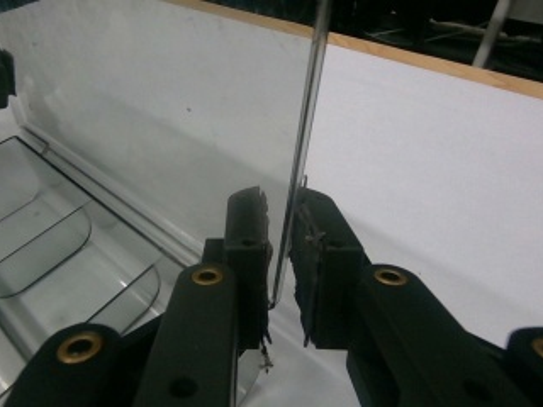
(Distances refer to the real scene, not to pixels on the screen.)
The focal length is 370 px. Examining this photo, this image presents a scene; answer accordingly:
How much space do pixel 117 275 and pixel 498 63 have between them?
1.85 meters

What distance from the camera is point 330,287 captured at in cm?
7.7

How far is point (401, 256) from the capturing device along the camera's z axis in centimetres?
19.7

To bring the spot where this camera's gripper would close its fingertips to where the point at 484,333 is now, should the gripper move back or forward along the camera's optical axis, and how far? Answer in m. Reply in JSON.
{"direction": "forward", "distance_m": 0.056}

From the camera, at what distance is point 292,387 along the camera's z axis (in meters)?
0.15

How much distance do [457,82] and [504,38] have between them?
1737 mm

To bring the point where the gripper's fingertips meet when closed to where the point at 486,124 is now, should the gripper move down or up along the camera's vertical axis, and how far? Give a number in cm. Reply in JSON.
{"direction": "up", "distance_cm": 6.3}

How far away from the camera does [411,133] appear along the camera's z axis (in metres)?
0.27

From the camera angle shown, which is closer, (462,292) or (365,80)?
(462,292)

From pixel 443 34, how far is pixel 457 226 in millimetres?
1692

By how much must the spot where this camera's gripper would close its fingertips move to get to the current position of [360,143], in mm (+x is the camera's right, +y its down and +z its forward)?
(62, -49, 151)

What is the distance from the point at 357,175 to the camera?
0.790ft

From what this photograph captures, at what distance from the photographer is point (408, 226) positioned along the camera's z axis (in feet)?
0.69

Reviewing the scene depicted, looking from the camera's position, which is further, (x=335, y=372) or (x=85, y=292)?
(x=85, y=292)

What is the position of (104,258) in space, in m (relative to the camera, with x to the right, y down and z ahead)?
(-0.091, 0.030, 0.193)

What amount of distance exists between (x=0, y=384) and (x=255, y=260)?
0.484 ft

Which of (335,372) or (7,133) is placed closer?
(335,372)

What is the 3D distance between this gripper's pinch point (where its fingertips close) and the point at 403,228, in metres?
0.12

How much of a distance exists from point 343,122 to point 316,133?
0.97 inches

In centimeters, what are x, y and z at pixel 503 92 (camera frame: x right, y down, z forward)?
(18.3, -8.8, 30.8)

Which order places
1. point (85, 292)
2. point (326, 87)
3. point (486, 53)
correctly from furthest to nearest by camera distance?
point (486, 53) → point (326, 87) → point (85, 292)

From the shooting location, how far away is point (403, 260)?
195mm

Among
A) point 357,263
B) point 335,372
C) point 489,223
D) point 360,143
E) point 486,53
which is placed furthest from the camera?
point 486,53

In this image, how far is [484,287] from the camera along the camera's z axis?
0.18m

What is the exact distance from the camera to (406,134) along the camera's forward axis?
0.888 feet

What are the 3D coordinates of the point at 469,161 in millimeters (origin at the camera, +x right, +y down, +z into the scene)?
(127, -27, 250)

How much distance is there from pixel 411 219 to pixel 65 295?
19.0 centimetres
